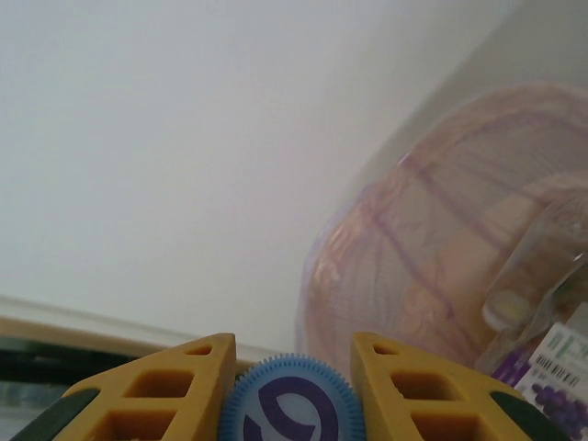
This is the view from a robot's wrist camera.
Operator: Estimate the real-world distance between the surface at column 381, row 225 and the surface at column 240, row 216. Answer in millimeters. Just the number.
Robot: 253
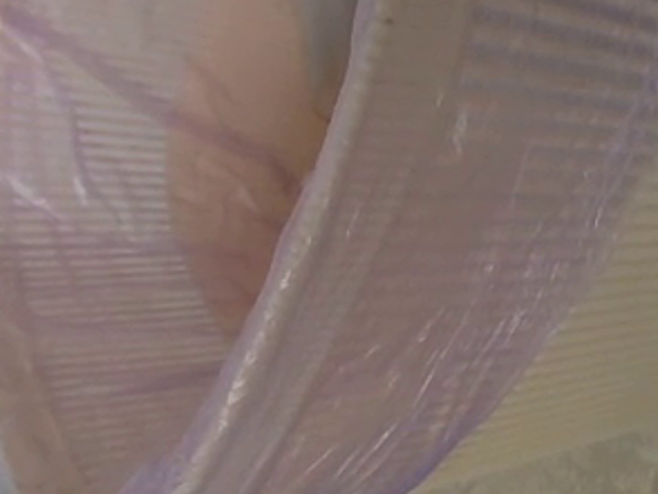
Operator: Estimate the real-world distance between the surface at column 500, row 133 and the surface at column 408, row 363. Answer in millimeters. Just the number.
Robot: 54
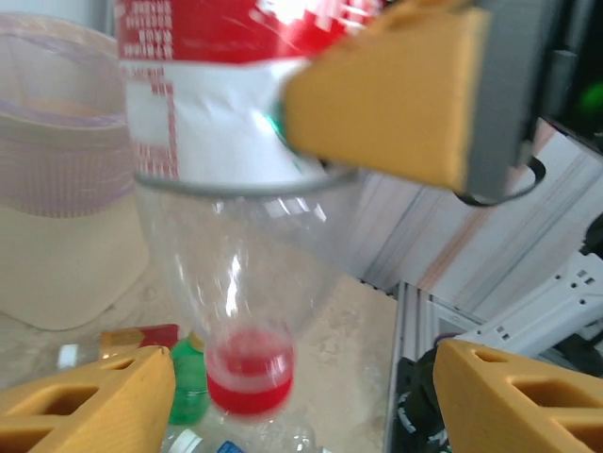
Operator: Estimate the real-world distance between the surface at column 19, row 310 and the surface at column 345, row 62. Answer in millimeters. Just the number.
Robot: 521
